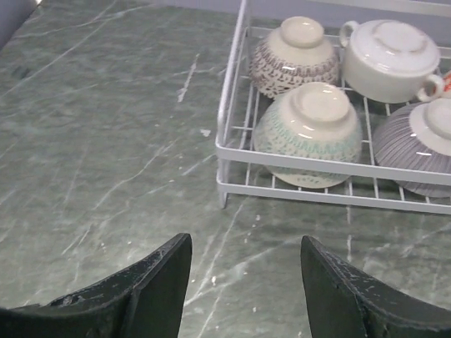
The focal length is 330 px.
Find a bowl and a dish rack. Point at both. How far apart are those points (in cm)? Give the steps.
Bowl: pixel (296, 56), depth ≈ 36.1 cm
Dish rack: pixel (243, 174), depth ≈ 38.6 cm
Difference across the image ≈ 14.3 cm
Depth difference = 38.6 - 36.1 = 2.5 cm
Total distance = sqrt(difference across the image^2 + depth difference^2) = sqrt(14.3^2 + 2.5^2) = 14.5 cm
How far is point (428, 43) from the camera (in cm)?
38.0
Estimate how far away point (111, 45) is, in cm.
49.0
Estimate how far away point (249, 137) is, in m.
0.417
